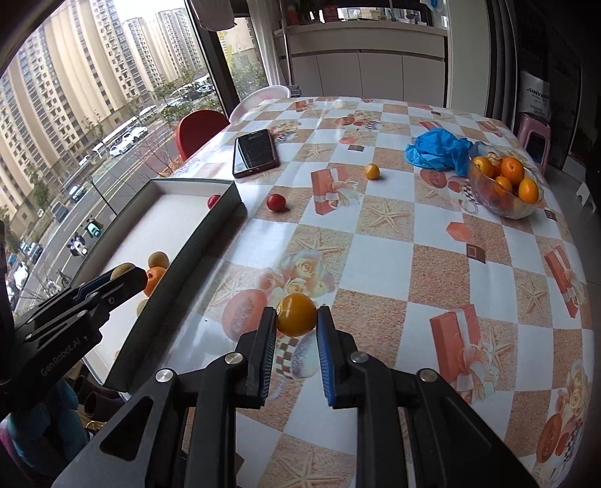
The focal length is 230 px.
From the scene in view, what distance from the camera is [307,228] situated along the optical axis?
249mm

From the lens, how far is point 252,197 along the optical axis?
0.30 meters

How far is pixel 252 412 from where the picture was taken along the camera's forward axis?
0.483ft

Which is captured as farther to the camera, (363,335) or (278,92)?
(278,92)

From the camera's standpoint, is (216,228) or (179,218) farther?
(179,218)

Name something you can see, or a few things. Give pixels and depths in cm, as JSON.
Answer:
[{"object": "small yellow fruit", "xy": [372, 171], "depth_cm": 27.2}, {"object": "crumpled blue glove", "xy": [438, 150], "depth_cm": 26.0}, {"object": "red tomato", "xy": [276, 203], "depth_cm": 26.5}, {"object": "small yellow-orange fruit", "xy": [297, 314], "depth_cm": 11.0}, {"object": "dark phone", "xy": [255, 152], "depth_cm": 36.9}]

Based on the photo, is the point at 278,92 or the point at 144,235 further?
the point at 278,92

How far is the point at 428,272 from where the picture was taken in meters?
0.19

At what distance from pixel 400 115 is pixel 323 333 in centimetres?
52.1

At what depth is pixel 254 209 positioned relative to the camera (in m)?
0.29

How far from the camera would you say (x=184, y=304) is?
21.9 cm

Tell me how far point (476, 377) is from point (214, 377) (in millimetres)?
191

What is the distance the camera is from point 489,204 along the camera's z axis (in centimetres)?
20.3

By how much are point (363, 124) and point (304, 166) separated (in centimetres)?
19.0

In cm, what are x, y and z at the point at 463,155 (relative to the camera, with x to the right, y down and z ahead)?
(24.5, -14.7, 24.7)

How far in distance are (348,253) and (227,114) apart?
1407mm

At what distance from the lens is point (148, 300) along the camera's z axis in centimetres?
18.7

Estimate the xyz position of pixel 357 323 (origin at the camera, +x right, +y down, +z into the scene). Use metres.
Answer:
(0.051, 0.055, 0.178)
